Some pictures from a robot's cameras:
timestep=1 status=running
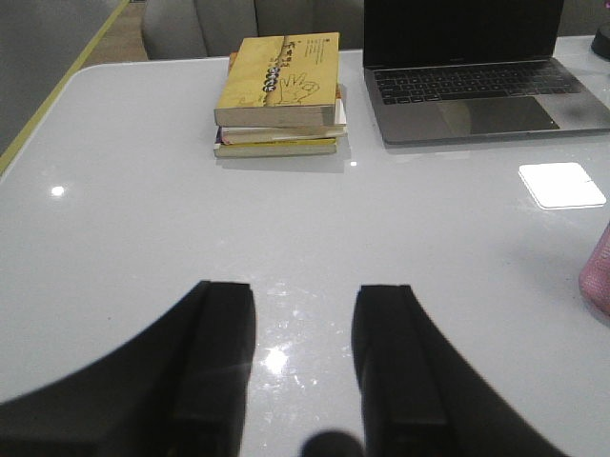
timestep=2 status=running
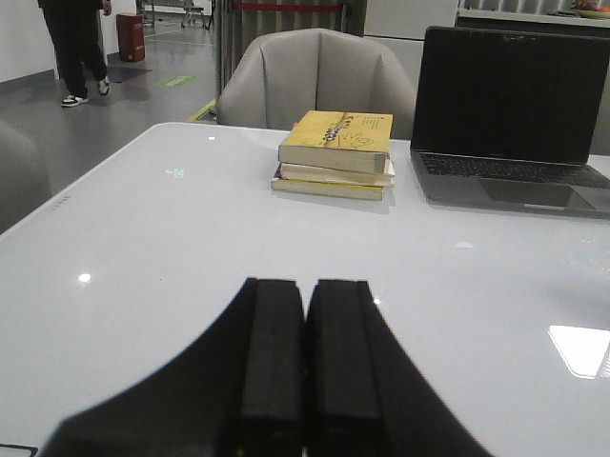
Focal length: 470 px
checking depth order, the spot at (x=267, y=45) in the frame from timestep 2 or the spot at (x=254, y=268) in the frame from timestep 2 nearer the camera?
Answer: the spot at (x=254, y=268) in the frame from timestep 2
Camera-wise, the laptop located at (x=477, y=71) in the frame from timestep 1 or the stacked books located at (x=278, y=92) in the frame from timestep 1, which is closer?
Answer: the stacked books
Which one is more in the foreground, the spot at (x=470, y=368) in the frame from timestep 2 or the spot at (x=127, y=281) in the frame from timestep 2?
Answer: the spot at (x=470, y=368) in the frame from timestep 2
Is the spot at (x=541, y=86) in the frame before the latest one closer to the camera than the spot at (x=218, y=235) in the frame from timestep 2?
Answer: no
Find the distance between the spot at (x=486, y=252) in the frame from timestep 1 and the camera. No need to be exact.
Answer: 18 inches
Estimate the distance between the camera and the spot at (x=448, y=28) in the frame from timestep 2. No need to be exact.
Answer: 30 inches
